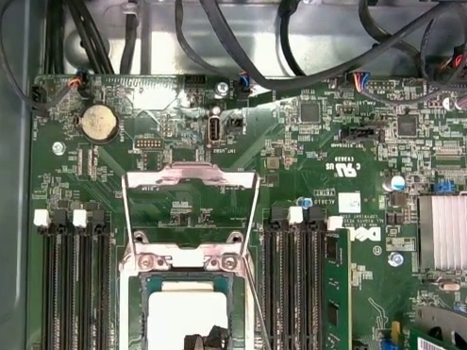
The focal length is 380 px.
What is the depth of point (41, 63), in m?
0.23
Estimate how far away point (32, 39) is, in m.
0.22
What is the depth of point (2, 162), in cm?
18.8
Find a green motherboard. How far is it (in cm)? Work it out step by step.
Location: (315, 181)
Edge pixels: (28, 243), (436, 246)
Apparent span = sqrt((436 - 28)**2 + (246 - 243)**2) = 408 px
Physical span ~ 22.7 cm
Depth = focal length * physical span / apparent span = 380 * 22.7 / 408 = 21.1 cm
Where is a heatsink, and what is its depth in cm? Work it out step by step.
Location: (451, 219)
Edge pixels: (451, 195), (451, 270)
Apparent span = 270 - 195 = 75 px
Physical span ~ 4.2 cm
Depth = focal length * physical span / apparent span = 380 * 4.2 / 75 = 21.3 cm
